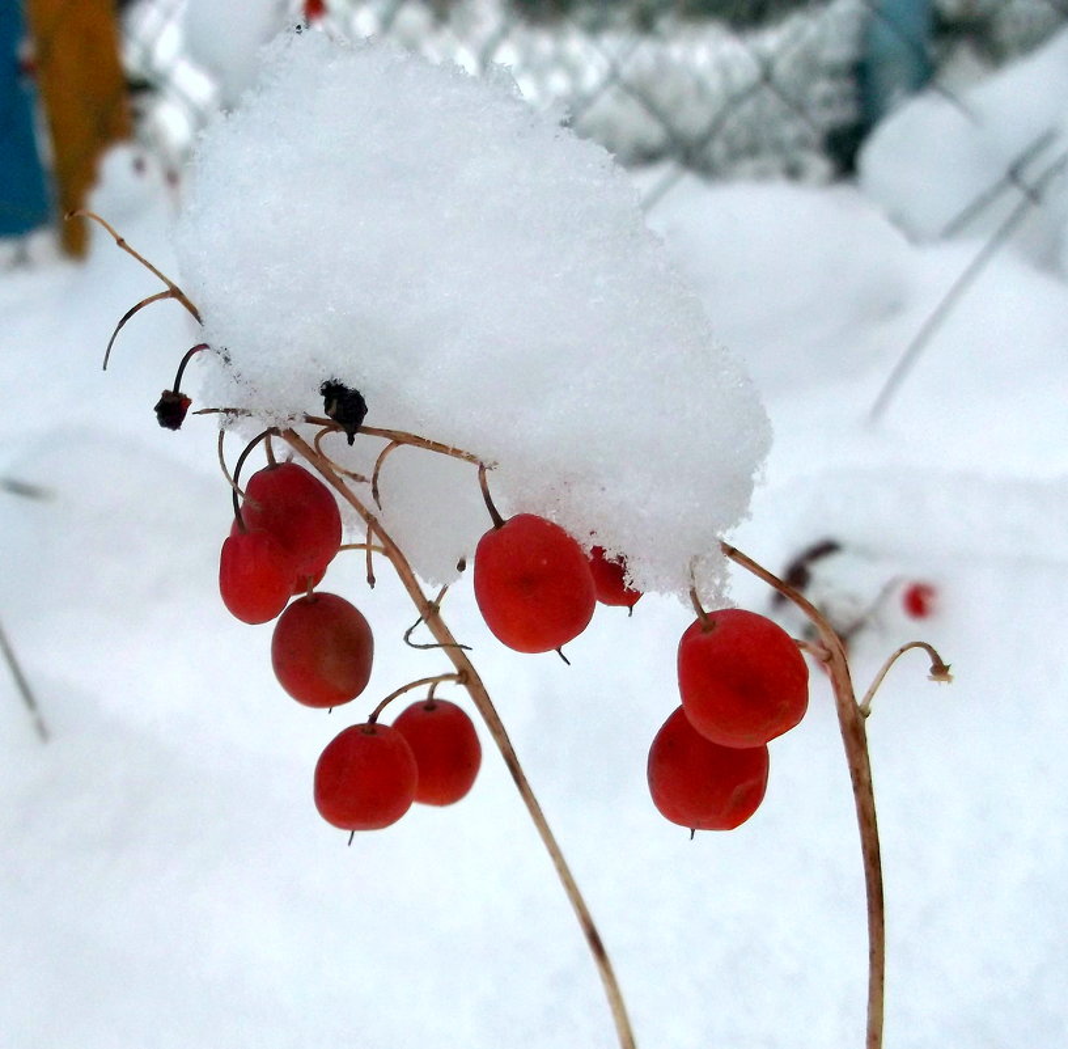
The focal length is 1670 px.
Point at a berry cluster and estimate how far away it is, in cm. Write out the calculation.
Location: (528, 620)
Opposite edges: (224, 593), (795, 724)
Apparent span = √((795 - 224)² + (724 - 593)²) = 586 px
Actual span ≈ 4.1 cm
Distance from the camera = focal length · actual span / apparent span = 1670 · 4.1 / 586 = 11.7 cm
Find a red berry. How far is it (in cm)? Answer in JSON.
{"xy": [533, 584], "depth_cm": 10.9}
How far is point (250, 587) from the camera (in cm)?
11.8
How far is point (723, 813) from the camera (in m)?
0.116
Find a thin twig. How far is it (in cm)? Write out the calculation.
Location: (140, 258)
Opposite edges: (79, 208), (202, 321)
Apparent span = √((202 - 79)² + (321 - 208)²) = 167 px
Actual span ≈ 1.1 cm
Distance from the camera = focal length · actual span / apparent span = 1670 · 1.1 / 167 = 11.0 cm
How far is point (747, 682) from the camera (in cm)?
10.8
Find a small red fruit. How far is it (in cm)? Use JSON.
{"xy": [741, 679], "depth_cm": 10.8}
